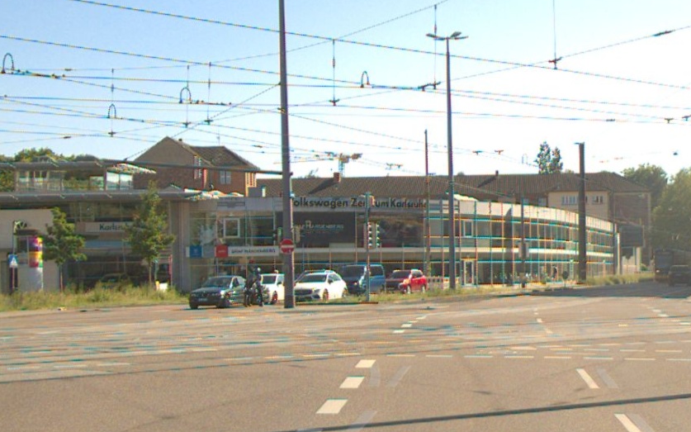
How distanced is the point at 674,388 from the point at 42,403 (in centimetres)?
803

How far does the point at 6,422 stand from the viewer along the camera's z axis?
1437 cm

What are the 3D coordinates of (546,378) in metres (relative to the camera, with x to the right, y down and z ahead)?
(2.88, 2.23, 18.92)

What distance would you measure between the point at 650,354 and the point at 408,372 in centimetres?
533

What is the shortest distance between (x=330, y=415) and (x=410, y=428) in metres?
1.55

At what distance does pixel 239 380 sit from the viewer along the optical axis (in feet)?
62.5

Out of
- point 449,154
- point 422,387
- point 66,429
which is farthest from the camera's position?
point 449,154

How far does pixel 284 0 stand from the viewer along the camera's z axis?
2205 inches

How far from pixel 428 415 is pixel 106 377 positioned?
21.9 ft

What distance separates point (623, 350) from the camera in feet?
78.5

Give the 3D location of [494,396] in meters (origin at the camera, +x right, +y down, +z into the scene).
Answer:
(1.87, 2.17, 16.62)

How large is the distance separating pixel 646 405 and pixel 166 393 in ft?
20.0

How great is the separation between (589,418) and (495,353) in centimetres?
936

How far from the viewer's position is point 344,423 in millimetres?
14057

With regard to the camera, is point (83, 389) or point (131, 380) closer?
point (83, 389)

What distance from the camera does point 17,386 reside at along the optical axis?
1853cm

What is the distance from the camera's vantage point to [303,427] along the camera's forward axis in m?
13.8

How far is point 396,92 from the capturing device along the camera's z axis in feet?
105

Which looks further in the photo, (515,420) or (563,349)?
(563,349)

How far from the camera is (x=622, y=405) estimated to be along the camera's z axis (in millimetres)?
15454

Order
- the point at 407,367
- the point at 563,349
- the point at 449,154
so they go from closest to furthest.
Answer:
the point at 407,367 < the point at 563,349 < the point at 449,154

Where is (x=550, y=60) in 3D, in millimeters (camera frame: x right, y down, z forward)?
(4410, -3202, 28620)
